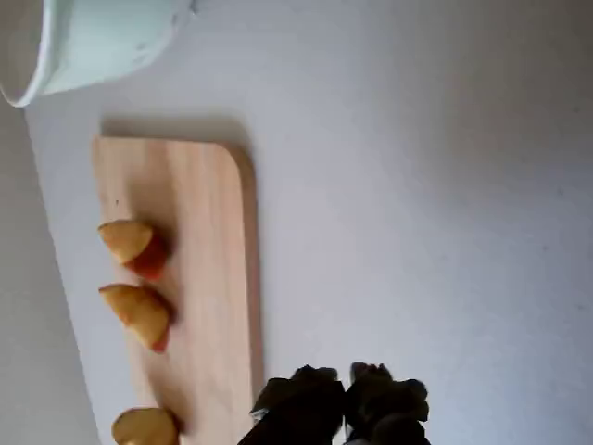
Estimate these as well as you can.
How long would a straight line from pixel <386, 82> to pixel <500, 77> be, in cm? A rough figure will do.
Around 3 centimeters.
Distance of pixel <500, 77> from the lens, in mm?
83 millimeters from the camera.
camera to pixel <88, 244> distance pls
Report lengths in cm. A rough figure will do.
Estimated at 30 centimeters.
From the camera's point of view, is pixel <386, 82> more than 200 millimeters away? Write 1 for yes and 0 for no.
0
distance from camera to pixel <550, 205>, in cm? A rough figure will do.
Looks like 8 centimeters.
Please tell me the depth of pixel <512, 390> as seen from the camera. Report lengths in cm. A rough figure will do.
10 centimeters from the camera.
